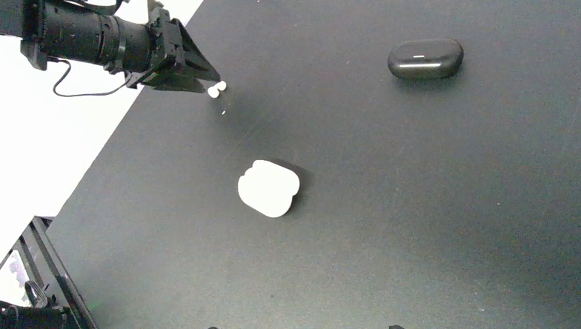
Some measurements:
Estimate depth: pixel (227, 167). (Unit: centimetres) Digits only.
39.3
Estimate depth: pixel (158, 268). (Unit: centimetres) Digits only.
37.7
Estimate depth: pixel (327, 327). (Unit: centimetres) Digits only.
24.9
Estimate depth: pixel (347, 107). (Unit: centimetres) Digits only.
33.6
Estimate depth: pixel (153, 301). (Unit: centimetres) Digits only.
35.8
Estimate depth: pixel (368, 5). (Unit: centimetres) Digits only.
38.9
